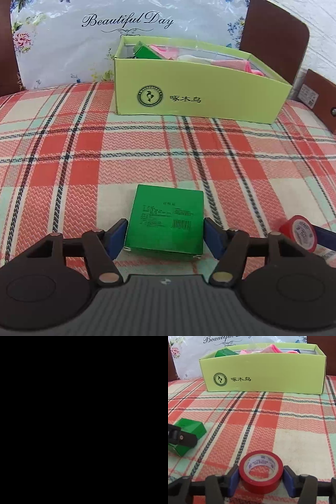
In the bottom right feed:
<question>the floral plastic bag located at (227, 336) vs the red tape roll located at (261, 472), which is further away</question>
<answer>the floral plastic bag</answer>
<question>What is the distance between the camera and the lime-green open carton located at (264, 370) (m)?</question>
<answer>0.295 m</answer>
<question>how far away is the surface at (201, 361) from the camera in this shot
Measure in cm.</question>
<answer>31.7 cm</answer>
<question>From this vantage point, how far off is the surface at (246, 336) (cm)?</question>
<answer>40.4 cm</answer>
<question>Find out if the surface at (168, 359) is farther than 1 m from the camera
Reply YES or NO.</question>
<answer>NO</answer>
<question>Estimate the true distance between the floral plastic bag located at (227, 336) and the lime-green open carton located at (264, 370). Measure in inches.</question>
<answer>8.9 in</answer>
